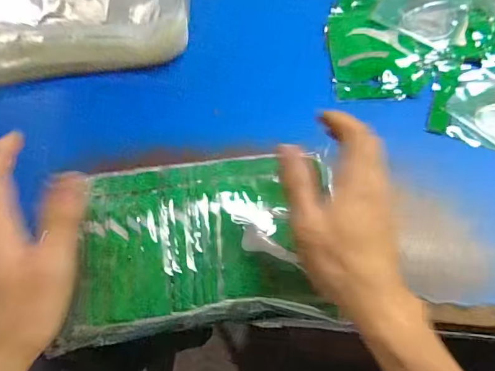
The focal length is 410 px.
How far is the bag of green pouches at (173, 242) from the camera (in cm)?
35.0
